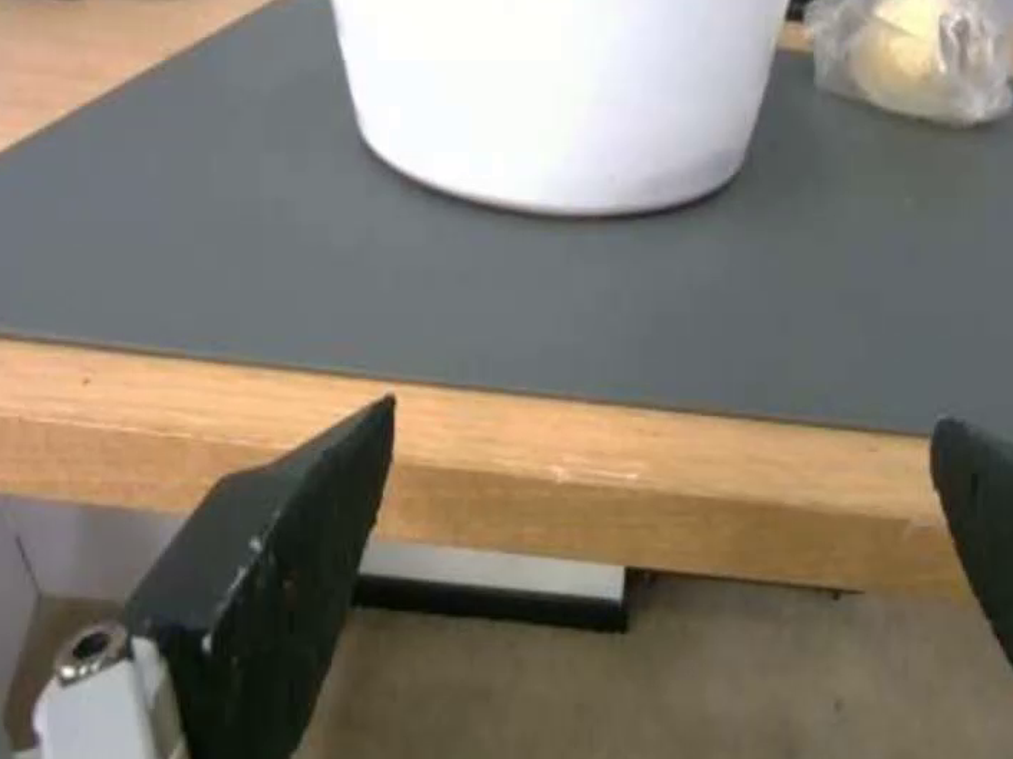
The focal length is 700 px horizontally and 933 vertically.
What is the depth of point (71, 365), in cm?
18.5
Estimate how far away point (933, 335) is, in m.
0.242
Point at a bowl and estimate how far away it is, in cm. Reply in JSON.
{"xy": [557, 60], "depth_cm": 23.7}
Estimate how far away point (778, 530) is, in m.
0.183
